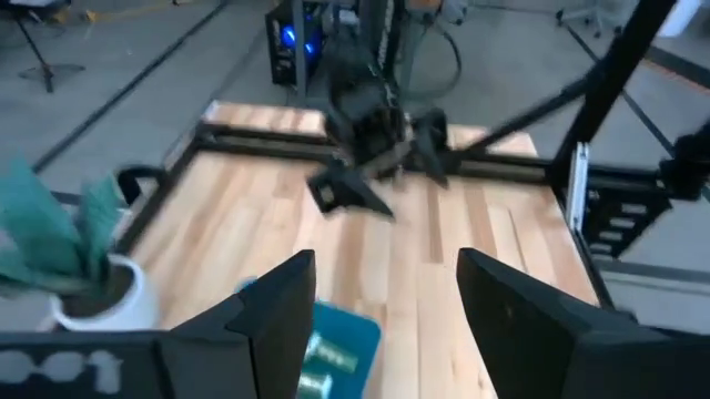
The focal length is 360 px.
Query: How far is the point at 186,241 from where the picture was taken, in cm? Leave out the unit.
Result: 58.5
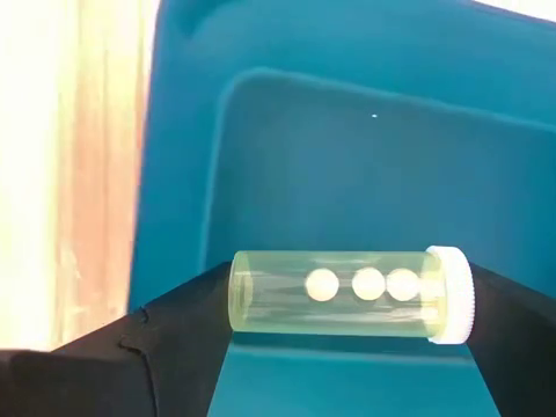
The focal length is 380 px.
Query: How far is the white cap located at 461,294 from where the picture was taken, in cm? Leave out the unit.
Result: 9.1
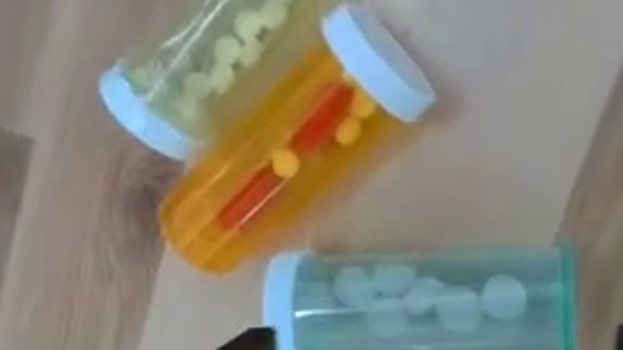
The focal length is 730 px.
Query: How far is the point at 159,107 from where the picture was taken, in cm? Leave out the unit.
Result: 15.7
